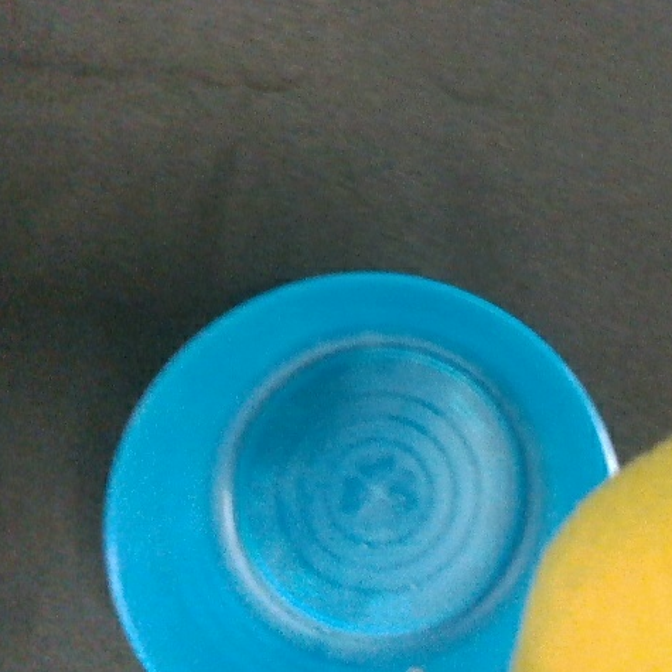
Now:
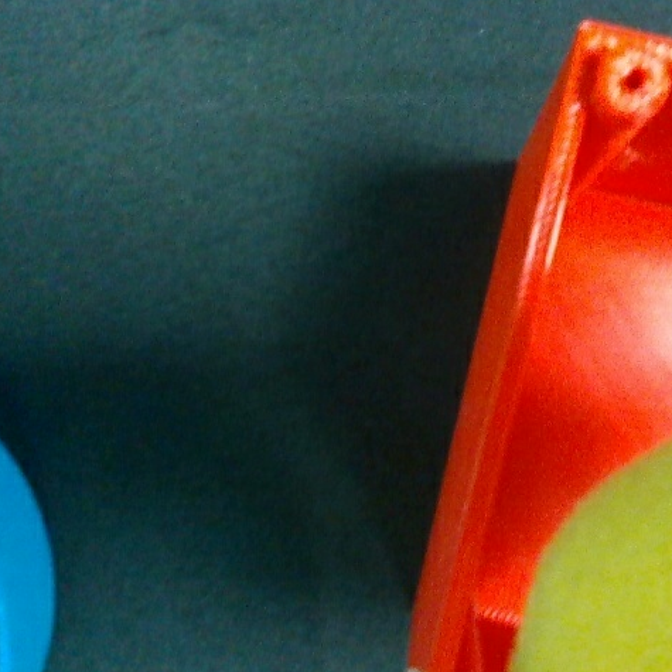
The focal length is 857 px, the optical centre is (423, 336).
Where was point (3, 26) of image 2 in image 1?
[563, 88]
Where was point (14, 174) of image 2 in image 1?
[555, 203]
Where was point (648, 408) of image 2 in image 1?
out of view
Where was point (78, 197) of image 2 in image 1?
[601, 226]
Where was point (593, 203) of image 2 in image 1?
out of view
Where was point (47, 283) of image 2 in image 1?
[567, 288]
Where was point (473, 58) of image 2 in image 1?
out of view
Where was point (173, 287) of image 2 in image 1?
[662, 305]
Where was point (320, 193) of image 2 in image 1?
out of view
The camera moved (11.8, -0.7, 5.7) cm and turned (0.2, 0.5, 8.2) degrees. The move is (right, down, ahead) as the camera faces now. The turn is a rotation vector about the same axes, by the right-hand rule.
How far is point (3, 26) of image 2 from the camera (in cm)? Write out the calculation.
Match in image 1: (563, 88)
Lens distortion: small
Corrected for the turn = (563, 88) rotated by (-0.2, -0.5, -8.2) degrees = (519, 75)
Disparity in x = 519 - 3 = 516 px
Pixels from centre = 519 - 423 = 96 px
Depth = (focal length * move right - pixels from centre * move ahead) / disparity = (857 * 11.8 - 96 * 5.7) / 516 = (10112.6 - 547.2) / 516 = 9565.4 / 516 = 18.5 cm
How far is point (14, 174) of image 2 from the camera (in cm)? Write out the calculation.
Match in image 1: (555, 203)
Lens distortion: small
Corrected for the turn = (555, 203) rotated by (-0.2, -0.5, -8.2) degrees = (527, 189)
Disparity in x = 527 - 14 = 513 px
Pixels from centre = 527 - 423 = 104 px
Depth = (focal length * move right - pixels from centre * move ahead) / disparity = (857 * 11.8 - 104 * 5.7) / 513 = (10112.6 - 592.8) / 513 = 9519.8 / 513 = 18.6 cm
